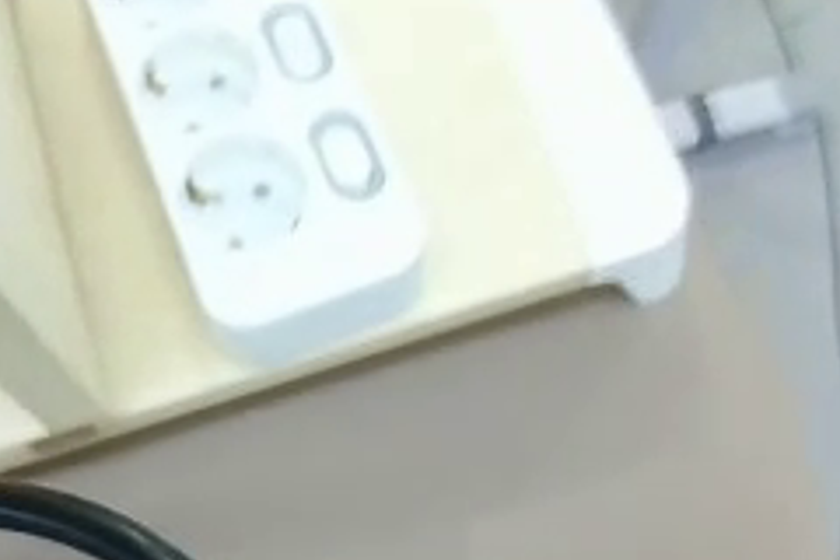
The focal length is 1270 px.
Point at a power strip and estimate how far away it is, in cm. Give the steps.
Location: (239, 120)
Edges: (137, 134), (336, 46)
Span in pixels = √((336 − 137)² + (134 − 46)²) = 218 px
Real span ≈ 6.7 cm
Distance from the camera = focal length × real span ÷ span in pixels = 1270 × 6.7 ÷ 218 = 39.0 cm
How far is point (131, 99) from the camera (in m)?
0.390
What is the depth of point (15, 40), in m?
0.416
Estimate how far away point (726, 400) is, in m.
0.428
